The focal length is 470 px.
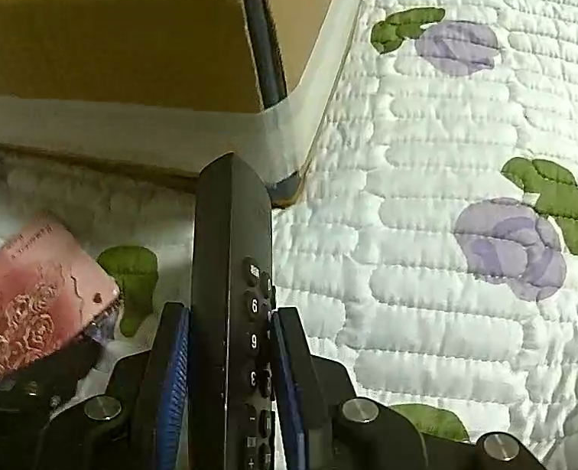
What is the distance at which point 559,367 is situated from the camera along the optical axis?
0.154 m

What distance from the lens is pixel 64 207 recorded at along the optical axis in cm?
20.7

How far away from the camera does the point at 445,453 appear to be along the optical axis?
0.074m

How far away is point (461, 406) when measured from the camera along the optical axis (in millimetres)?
152

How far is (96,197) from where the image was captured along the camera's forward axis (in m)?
0.208

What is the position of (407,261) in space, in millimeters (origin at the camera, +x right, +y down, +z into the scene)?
(44, 10, 175)

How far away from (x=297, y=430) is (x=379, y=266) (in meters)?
0.106

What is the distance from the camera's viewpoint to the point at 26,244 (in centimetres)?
17.4

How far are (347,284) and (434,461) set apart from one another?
0.338ft

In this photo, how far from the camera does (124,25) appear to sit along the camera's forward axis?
110mm

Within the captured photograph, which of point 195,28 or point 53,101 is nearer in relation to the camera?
point 195,28

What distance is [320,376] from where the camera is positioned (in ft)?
0.308

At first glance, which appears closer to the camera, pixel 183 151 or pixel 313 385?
pixel 313 385

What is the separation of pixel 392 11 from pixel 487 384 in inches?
7.89

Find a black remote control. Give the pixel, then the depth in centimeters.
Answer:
[235,295], 11.6 centimeters

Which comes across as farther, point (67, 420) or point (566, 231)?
point (566, 231)

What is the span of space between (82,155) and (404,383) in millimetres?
157

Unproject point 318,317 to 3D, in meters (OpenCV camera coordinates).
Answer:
(0.011, 0.030, 0.170)

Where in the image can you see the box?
[78, 35]
